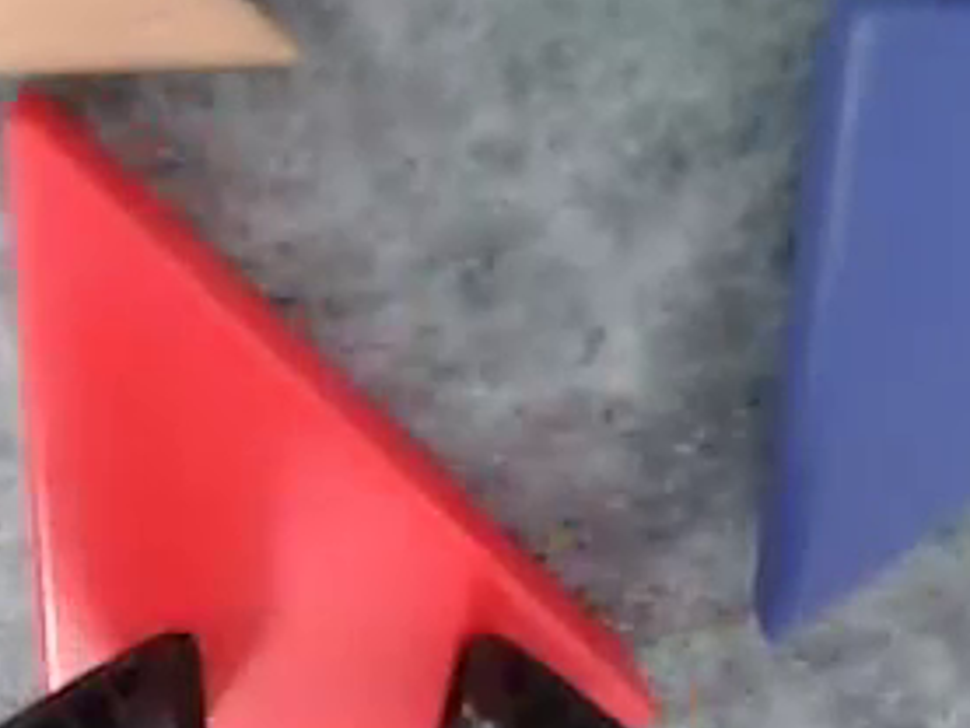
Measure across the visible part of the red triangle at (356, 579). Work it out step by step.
Physical span ≈ 3.9 cm
Edge pixels: (43, 612), (531, 562)
Span in pixels = √((531 − 43)² + (612 − 562)²) = 491 px
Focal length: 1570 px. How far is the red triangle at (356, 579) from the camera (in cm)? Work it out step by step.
Depth = focal length × physical span ÷ span in pixels = 1570 × 3.9 ÷ 491 = 12.5 cm
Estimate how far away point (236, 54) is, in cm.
10.2
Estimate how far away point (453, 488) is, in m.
0.123
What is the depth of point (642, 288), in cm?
11.6
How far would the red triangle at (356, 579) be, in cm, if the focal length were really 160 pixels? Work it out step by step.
Depth = focal length × physical span ÷ span in pixels = 160 × 3.9 ÷ 491 = 1.3 cm
